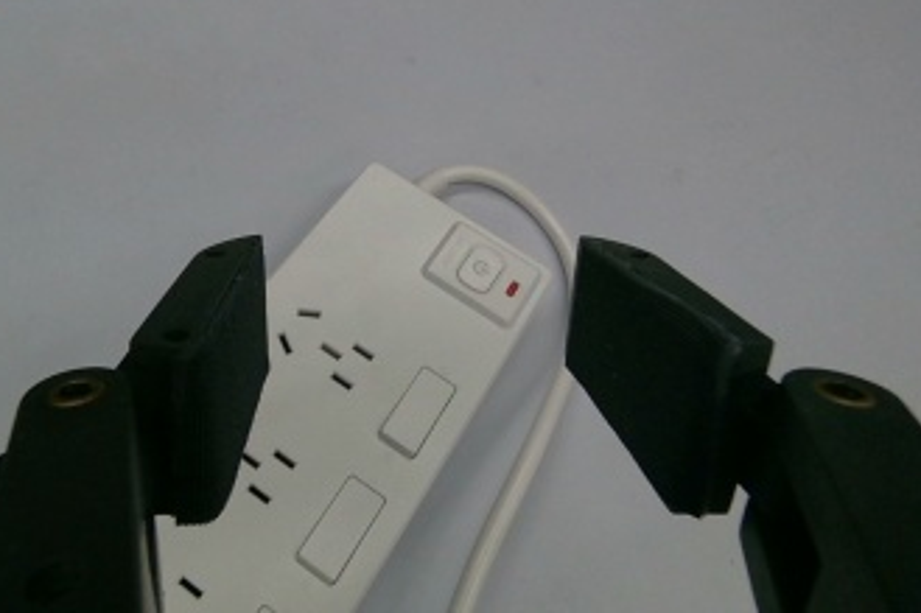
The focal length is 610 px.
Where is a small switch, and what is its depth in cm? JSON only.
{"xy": [340, 533], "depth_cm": 18.5}
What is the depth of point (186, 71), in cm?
28.6
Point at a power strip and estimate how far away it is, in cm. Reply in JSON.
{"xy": [404, 295], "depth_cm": 22.2}
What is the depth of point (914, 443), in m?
0.064
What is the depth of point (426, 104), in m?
0.293
